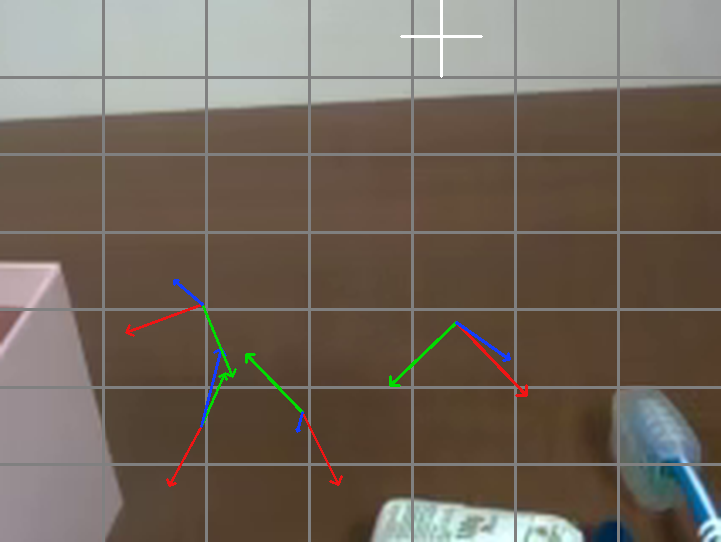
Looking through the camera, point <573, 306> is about 44 centimetres away.
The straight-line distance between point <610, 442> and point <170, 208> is 26 centimetres.
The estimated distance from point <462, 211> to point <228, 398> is 16 centimetres.
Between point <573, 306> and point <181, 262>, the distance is 17 centimetres.
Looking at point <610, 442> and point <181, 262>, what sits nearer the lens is point <610, 442>.
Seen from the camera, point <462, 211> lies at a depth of 51 centimetres.
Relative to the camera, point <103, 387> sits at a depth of 42 centimetres.
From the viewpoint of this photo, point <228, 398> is 40 centimetres away.
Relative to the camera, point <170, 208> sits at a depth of 54 centimetres.
